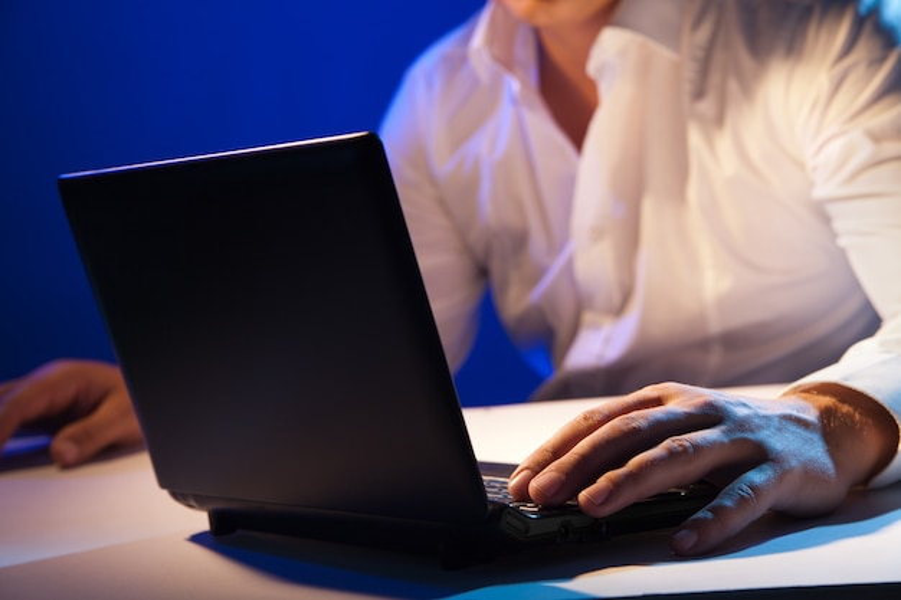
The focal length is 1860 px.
What's the biggest dimension of the laptop @ x=301, y=351? Answer in a sentence. -> It's about 28.0 cm long.
